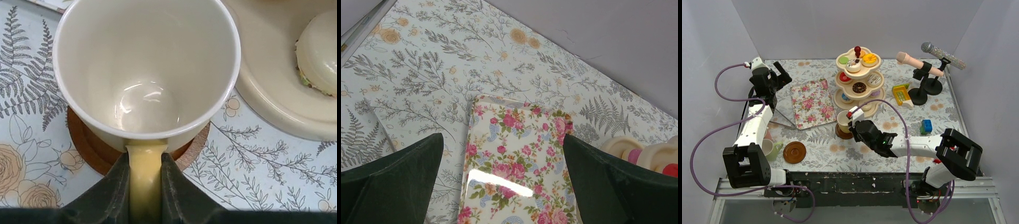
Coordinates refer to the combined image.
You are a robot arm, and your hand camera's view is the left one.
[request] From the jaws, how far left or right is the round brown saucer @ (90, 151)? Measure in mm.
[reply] left 42 mm
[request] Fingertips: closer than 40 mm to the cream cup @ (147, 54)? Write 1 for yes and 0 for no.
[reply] 0
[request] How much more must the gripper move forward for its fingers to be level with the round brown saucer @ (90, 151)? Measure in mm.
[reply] about 40 mm
